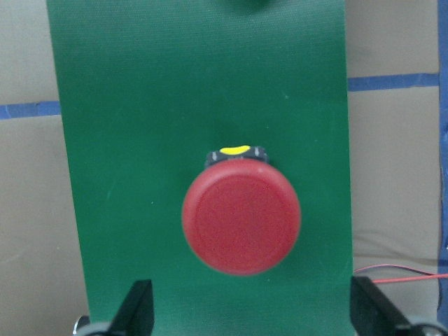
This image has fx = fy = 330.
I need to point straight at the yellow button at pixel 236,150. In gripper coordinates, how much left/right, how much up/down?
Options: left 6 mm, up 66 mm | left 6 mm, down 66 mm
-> left 6 mm, up 66 mm
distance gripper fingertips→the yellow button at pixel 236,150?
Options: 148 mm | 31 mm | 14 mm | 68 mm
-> 68 mm
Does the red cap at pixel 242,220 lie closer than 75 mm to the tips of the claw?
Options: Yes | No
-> Yes
